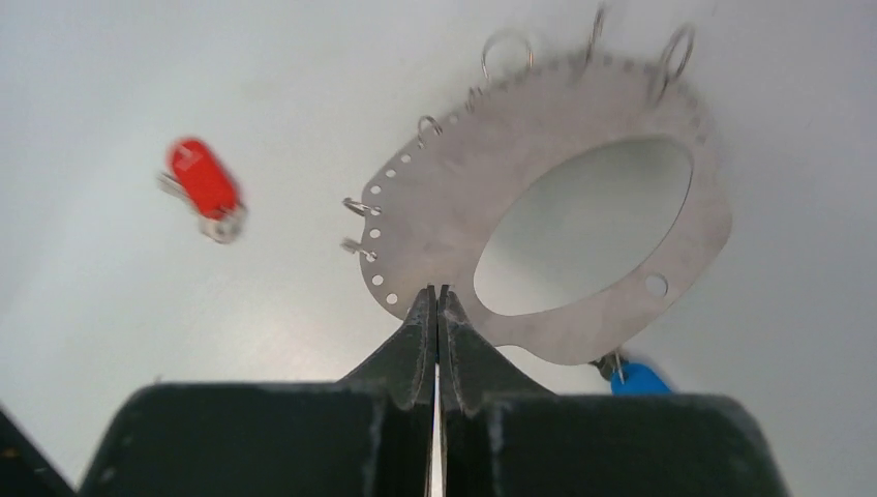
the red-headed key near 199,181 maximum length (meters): 0.06
